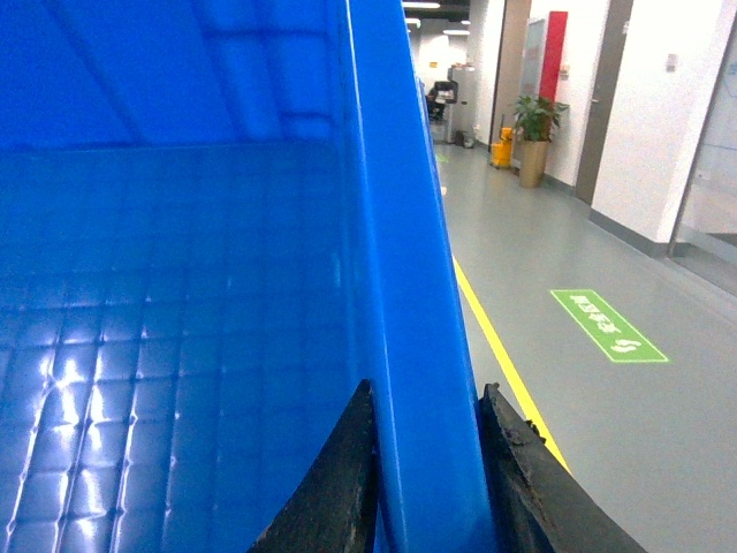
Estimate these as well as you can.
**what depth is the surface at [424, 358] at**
Maybe 8.0 cm.

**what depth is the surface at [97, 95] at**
Maybe 25.9 cm.

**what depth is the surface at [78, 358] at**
Maybe 23.9 cm.

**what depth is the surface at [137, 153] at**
Maybe 28.1 cm.

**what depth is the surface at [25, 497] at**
Maybe 21.0 cm.

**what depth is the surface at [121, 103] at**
Maybe 26.2 cm.

